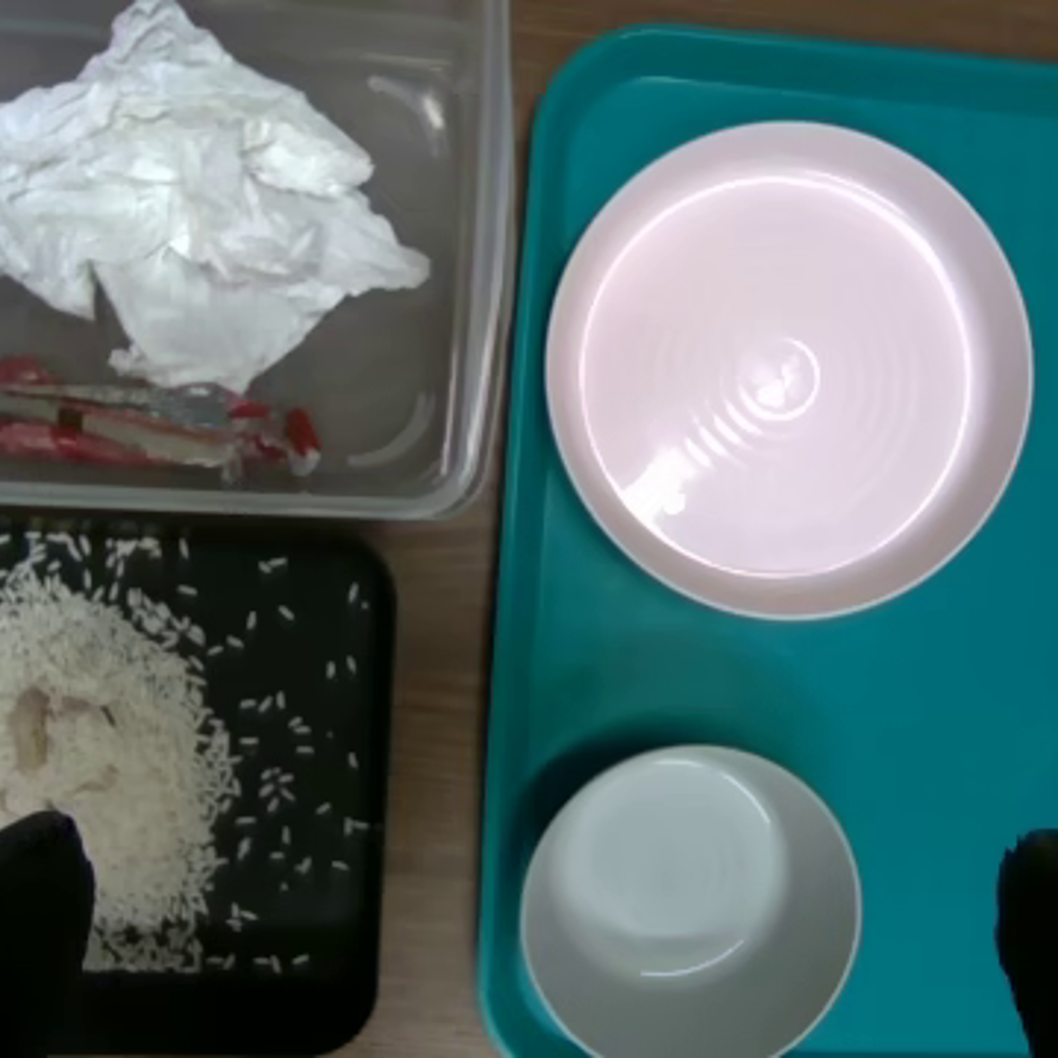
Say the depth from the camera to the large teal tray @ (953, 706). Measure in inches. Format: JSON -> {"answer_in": 15.3}
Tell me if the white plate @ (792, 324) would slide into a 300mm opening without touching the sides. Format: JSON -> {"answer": true}
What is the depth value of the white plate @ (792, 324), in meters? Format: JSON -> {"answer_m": 0.377}
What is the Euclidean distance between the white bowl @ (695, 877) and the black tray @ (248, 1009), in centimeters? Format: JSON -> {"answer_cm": 18.0}
